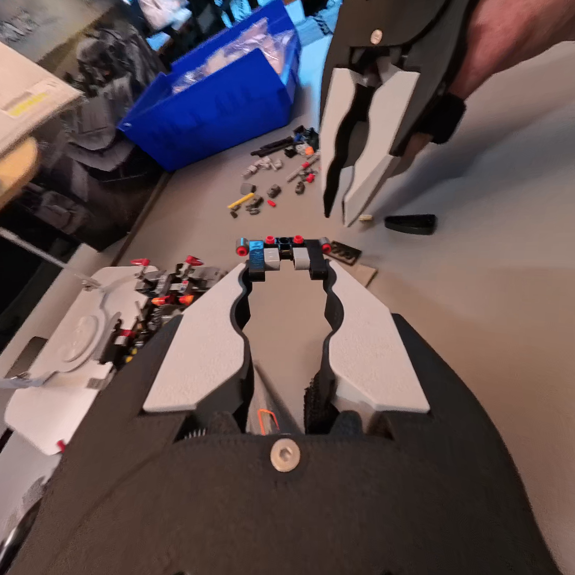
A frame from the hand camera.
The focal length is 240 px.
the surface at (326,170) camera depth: 19.6 centimetres
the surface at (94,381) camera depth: 18.8 centimetres
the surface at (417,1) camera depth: 12.2 centimetres
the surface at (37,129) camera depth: 32.1 centimetres
